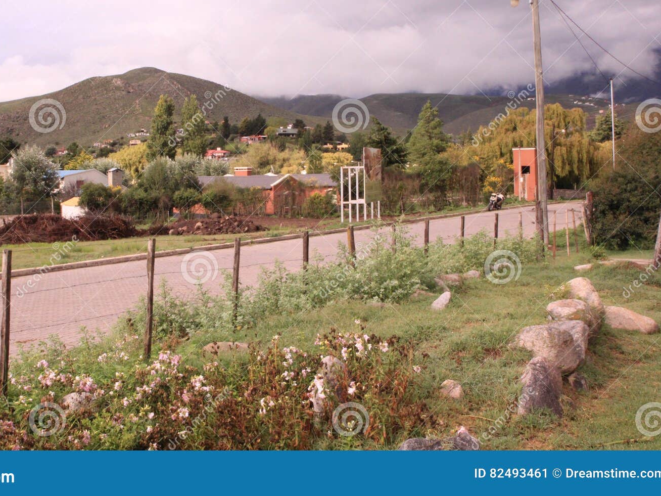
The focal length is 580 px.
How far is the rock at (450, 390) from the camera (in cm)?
512.9
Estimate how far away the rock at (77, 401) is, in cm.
471.5
